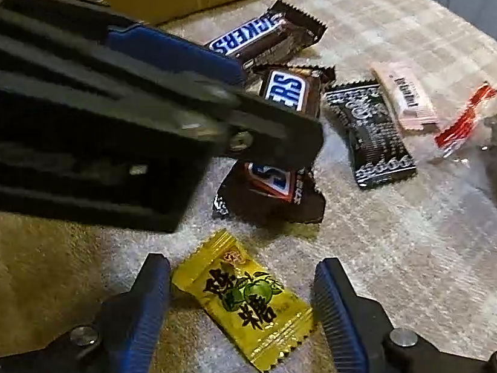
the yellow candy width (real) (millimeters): 25
